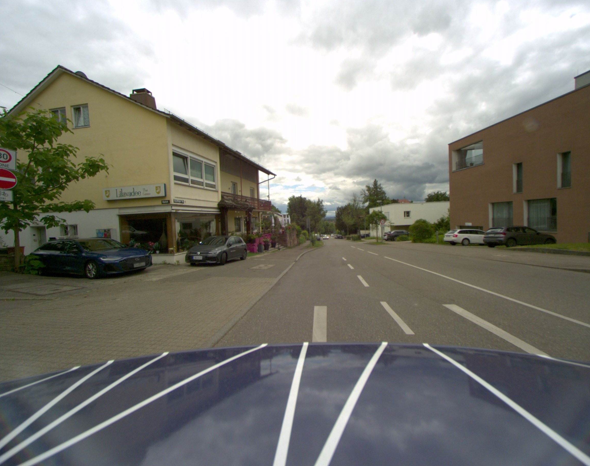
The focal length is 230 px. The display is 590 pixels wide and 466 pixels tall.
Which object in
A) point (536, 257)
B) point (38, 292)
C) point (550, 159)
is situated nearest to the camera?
point (38, 292)

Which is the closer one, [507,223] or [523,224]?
[523,224]

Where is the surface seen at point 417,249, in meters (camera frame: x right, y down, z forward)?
(10.26, 1.40, 19.06)

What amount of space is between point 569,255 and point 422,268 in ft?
25.0

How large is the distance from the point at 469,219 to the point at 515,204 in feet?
16.3

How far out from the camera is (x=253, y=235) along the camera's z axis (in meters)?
20.1

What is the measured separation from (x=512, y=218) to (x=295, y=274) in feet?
73.6

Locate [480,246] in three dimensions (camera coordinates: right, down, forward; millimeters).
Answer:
(15429, 1158, 18586)

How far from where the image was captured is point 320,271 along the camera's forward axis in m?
9.91

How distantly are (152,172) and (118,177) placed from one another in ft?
6.48

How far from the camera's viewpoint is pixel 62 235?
13.2 metres

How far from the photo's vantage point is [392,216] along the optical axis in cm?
5061

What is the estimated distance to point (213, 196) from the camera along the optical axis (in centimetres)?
1496

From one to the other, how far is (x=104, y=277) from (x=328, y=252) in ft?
47.6

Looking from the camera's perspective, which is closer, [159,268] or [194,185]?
[159,268]

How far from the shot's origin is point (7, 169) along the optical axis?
23.5ft

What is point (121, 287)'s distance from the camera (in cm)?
767

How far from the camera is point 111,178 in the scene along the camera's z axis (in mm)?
12078

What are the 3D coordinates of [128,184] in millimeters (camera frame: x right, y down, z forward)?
(-8182, -2404, 11879)

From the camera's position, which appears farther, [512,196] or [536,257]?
[512,196]

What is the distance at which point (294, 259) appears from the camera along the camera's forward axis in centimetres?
1519

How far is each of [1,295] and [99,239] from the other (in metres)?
5.87

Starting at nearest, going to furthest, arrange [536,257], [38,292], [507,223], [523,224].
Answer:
[38,292], [536,257], [523,224], [507,223]
